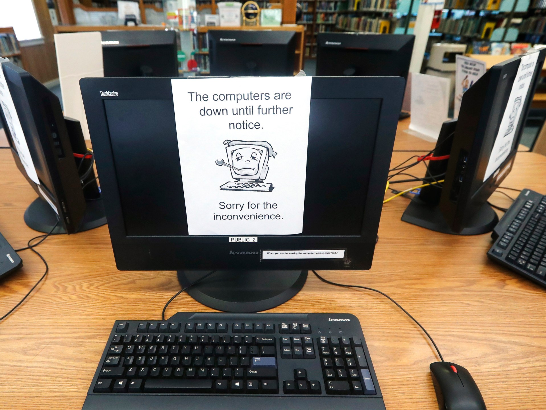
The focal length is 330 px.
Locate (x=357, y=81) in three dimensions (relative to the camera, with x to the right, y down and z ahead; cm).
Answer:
(13, -20, 55)

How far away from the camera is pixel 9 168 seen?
1.21 m

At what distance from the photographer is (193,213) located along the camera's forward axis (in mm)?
636

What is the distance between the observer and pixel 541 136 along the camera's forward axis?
2.66 meters

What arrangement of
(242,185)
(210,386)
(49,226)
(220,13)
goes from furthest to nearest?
(220,13) → (49,226) → (242,185) → (210,386)

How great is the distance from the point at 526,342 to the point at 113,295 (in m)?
0.82

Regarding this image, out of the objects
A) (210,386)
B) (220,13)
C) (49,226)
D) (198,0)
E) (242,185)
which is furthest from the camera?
(198,0)

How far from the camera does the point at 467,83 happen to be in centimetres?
131

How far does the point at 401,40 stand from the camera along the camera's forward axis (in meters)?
1.54

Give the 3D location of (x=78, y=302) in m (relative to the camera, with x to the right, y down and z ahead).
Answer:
(-0.41, 0.21, 0.68)

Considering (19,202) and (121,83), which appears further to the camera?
(19,202)

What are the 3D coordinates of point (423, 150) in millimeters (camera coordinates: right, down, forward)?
(636, -232, 1471)

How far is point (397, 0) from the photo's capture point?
557 cm

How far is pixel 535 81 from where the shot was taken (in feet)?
3.10

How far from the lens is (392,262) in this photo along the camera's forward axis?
0.84 meters

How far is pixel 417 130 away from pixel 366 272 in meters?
1.14

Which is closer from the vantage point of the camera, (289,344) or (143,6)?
(289,344)

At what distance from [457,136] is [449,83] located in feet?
2.01

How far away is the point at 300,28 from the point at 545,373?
383 cm

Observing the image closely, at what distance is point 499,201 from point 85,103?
1192 mm

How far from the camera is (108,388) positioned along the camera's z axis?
50 centimetres

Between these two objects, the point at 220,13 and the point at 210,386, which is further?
the point at 220,13

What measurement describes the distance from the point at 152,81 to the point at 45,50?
638 cm
